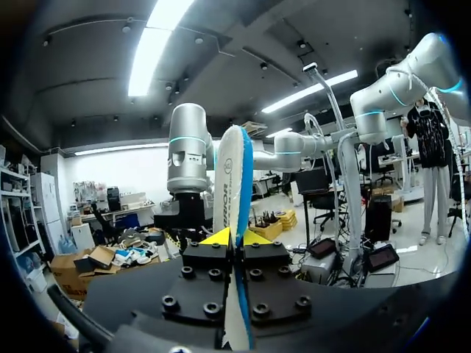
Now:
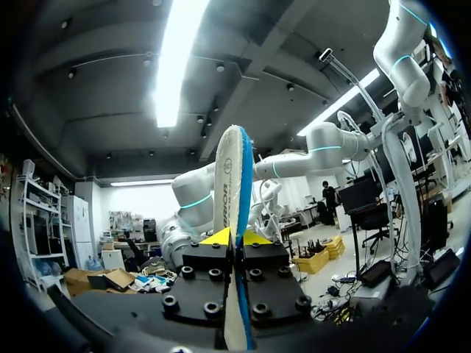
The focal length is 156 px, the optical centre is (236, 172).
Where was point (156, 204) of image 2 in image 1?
[119, 171]
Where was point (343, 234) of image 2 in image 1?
[296, 208]
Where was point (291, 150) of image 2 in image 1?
[253, 123]
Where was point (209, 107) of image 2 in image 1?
[179, 75]
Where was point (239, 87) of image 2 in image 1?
[214, 61]
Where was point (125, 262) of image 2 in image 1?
[93, 235]
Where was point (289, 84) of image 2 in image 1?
[263, 64]
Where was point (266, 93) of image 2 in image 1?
[239, 68]
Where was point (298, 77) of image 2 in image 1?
[274, 60]
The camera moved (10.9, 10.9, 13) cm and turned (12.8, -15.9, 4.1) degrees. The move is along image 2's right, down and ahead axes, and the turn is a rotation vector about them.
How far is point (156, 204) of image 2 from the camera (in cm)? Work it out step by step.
Same point in image 1: (119, 171)
Lens distortion: too large to triangulate
Estimated depth ≈ 416.6 cm
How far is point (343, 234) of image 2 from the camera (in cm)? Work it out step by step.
Same point in image 1: (296, 208)
Lens distortion: too large to triangulate
Estimated depth ≈ 272.6 cm
